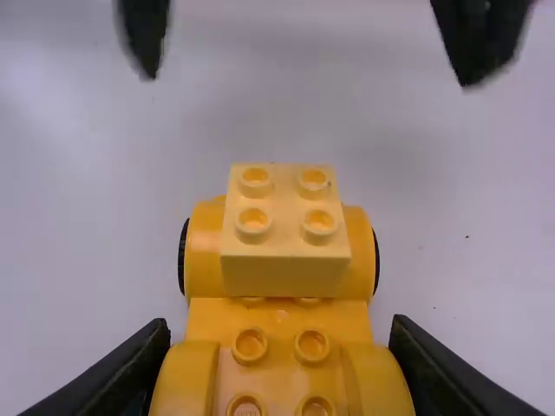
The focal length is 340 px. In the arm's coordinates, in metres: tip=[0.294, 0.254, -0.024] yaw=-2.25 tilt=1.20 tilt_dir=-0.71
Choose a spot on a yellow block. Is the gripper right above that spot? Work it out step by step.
Yellow block: pixel (284, 234)
Going straight down, the gripper lands at: (281, 336)
Error right in the image ~ -0.001 m
Error up in the image ~ 0.016 m
Image right, in the arm's axes = (cos(yaw), sin(yaw)) = (cos(-2.25), sin(-2.25)) = (-0.628, -0.778)
Image up, in the arm's axes = (-sin(yaw), cos(yaw)) = (0.778, -0.628)
Move = error right * image right + error up * image up = -0.001 * (-0.628, -0.778) + 0.016 * (0.778, -0.628) = (0.013, -0.009) m
Goal = tip + move = (0.294, 0.254) + (0.013, -0.009) = (0.307, 0.245) m
Length of the move = sqrt(0.013**2 + (-0.009)**2) = 0.016 m
Lined up (within 0.02 m)? 0.016 < 0.02, so yes
